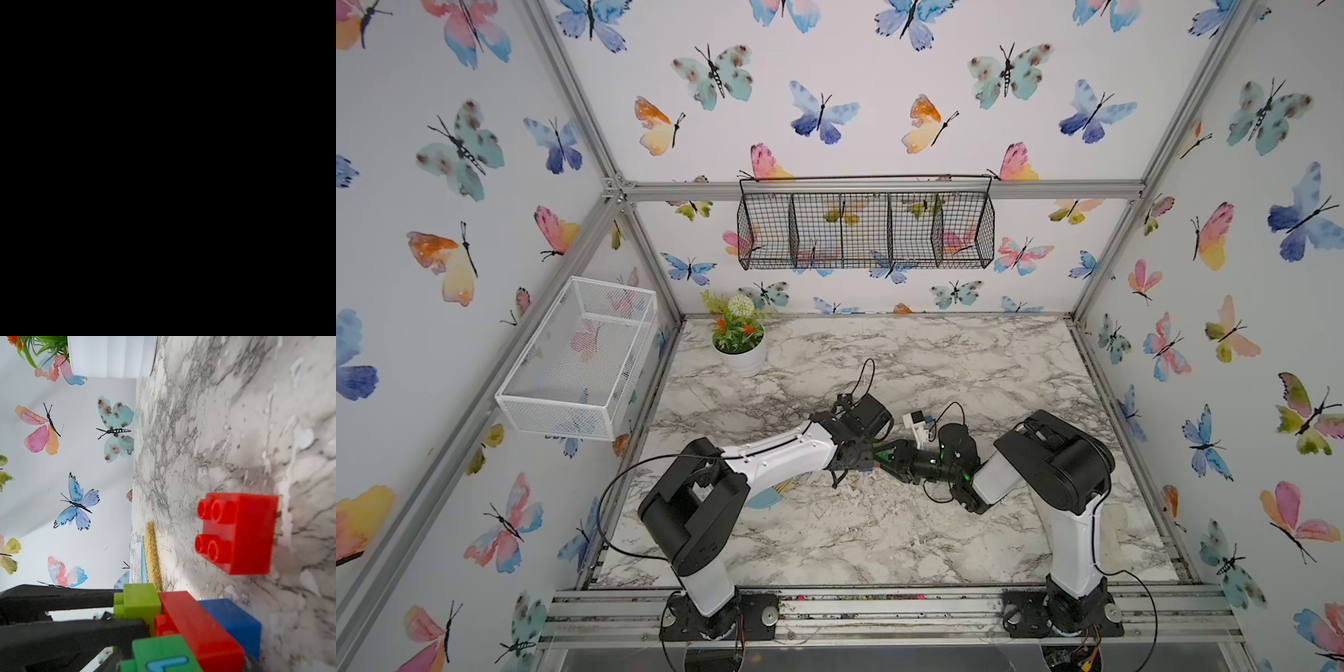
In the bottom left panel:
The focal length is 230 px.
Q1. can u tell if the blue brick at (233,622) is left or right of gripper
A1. Should be right.

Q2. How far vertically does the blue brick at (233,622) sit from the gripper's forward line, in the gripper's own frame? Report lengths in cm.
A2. A correction of 0.8 cm up.

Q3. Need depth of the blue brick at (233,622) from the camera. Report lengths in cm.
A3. It's about 10.6 cm away.

